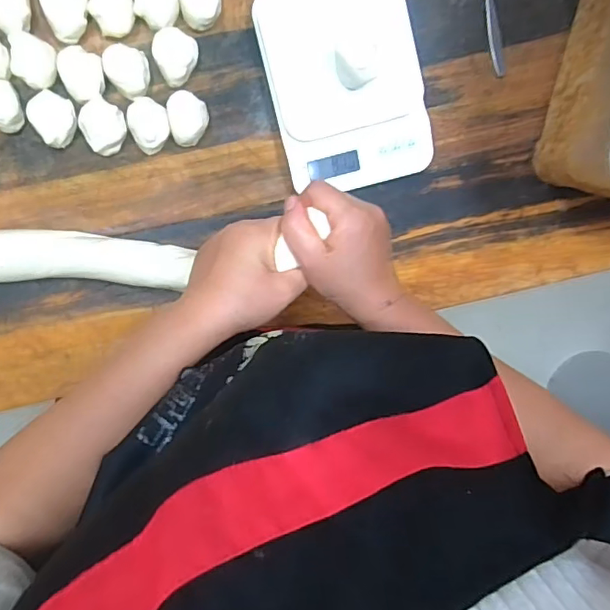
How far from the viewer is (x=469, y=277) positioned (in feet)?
1.946

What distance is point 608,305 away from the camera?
1.609 metres

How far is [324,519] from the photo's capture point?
215mm

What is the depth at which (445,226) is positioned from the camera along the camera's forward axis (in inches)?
23.02

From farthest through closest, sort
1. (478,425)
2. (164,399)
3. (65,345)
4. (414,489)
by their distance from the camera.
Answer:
(65,345), (164,399), (478,425), (414,489)

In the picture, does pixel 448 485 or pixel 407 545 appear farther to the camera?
pixel 448 485

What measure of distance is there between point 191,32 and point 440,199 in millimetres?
312

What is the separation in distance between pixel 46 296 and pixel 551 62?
589 mm

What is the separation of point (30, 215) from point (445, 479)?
0.467 meters

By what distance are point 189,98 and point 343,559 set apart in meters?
0.434

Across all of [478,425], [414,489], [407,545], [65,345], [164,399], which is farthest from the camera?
[65,345]

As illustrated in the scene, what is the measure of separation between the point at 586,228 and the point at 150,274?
1.596 feet

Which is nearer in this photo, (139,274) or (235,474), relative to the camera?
(235,474)

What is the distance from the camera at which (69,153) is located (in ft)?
1.657

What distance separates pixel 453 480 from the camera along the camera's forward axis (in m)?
0.237

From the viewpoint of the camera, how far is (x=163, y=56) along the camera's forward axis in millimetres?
484

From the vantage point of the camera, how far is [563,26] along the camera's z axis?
56.7 centimetres

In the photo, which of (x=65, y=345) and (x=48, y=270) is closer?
(x=48, y=270)

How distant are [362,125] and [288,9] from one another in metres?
0.130

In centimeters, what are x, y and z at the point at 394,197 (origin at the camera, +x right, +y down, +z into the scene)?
(9.3, -11.5, 56.0)

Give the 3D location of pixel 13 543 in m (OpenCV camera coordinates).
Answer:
(-0.165, 0.134, 0.289)

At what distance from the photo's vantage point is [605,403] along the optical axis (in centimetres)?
141.8

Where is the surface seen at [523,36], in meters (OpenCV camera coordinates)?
(0.231, -0.287, 0.565)
